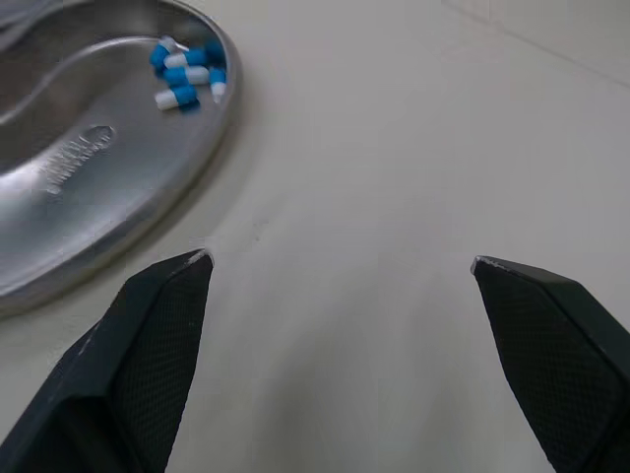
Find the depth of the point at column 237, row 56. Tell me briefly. 17.0 cm, roughly.
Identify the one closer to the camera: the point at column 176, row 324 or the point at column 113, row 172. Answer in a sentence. I'd say the point at column 176, row 324.
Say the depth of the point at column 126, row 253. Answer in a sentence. The point at column 126, row 253 sits about 14.4 cm away.
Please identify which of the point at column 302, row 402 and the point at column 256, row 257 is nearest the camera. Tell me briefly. Going with the point at column 302, row 402.
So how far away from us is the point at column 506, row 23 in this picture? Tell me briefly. Around 23.0 cm.
